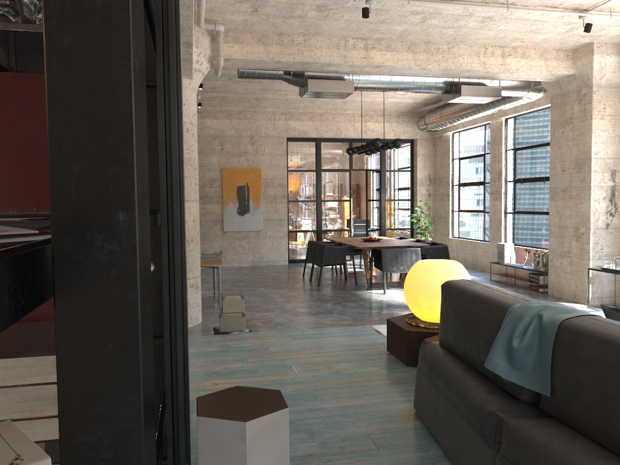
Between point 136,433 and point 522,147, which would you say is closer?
point 136,433

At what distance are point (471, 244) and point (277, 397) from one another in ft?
35.2

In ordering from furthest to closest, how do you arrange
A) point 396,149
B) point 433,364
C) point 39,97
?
point 396,149 → point 433,364 → point 39,97

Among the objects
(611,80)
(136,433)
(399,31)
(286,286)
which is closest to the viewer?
(136,433)

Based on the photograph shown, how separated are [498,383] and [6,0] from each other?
6.41 ft

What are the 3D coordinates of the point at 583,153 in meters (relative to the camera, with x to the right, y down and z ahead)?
(3.95, -1.14, 7.75)

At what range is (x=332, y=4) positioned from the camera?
5.82 meters

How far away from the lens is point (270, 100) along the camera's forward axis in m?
11.9

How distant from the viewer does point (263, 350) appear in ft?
12.8

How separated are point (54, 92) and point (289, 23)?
662 cm

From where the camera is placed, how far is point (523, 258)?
10183 millimetres

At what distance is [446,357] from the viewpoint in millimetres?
2414

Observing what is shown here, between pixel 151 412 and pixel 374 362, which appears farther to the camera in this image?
pixel 374 362

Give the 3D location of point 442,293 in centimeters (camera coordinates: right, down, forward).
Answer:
(64, 30, 258)

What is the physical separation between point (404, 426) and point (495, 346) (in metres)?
0.86

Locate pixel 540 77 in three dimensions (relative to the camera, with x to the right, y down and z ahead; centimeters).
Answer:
(339, -229, 790)

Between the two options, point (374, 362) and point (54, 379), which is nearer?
point (54, 379)

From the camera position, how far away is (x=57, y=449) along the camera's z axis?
1179mm

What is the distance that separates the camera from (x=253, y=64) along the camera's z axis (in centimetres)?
698

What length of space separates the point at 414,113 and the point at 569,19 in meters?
7.34

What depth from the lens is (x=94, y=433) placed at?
266mm

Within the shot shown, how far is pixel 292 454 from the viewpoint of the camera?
228cm

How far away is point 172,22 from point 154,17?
200 millimetres
